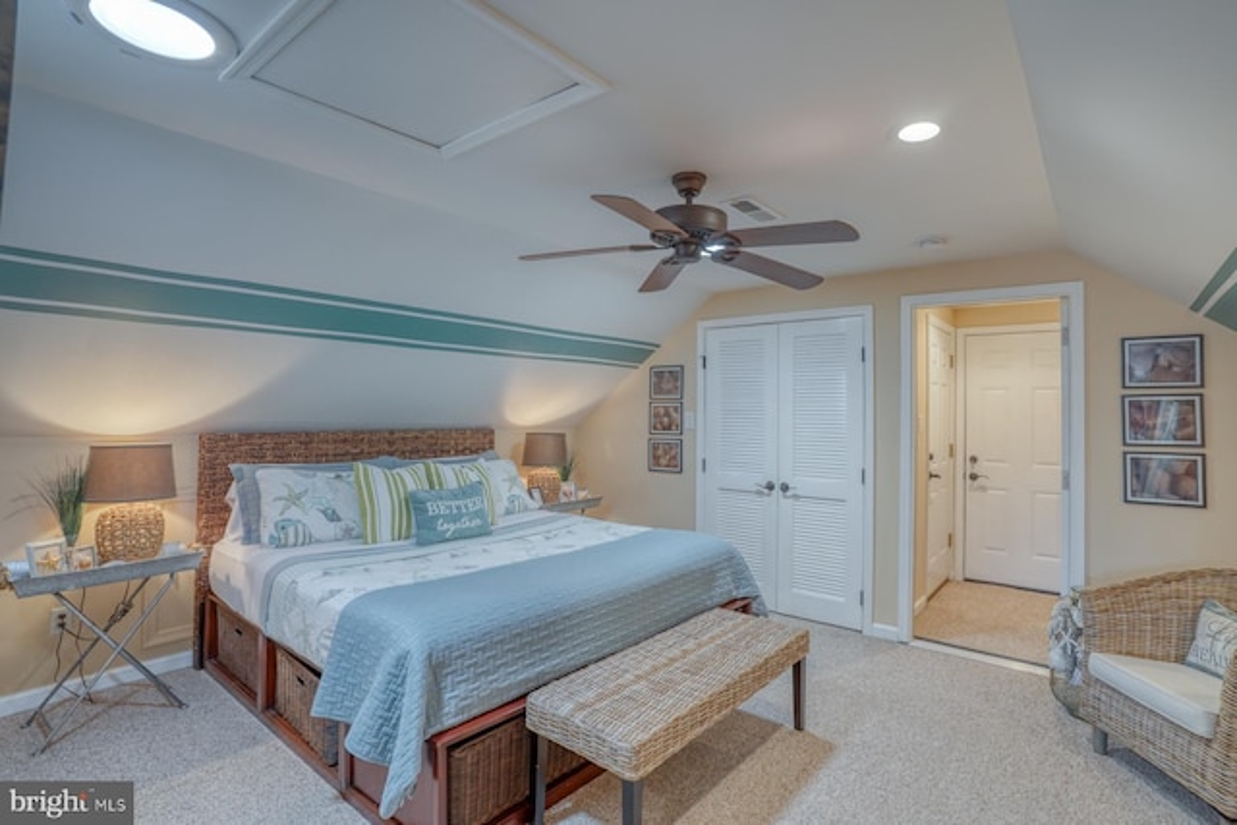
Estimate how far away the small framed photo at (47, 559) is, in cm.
265.2
